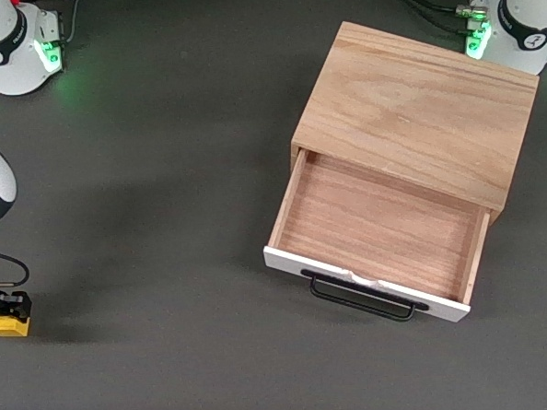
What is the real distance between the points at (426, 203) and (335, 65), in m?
0.275
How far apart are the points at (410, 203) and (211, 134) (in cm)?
43.4
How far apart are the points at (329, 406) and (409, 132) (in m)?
0.471
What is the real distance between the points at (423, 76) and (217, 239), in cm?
45.7
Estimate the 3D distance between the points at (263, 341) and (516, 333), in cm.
43.9
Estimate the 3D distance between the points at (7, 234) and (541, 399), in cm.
100.6
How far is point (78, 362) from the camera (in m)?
1.063
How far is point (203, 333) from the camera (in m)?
1.073
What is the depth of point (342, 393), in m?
1.026
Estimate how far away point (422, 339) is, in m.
1.051
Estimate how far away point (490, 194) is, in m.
0.911
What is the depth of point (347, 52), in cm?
101.1
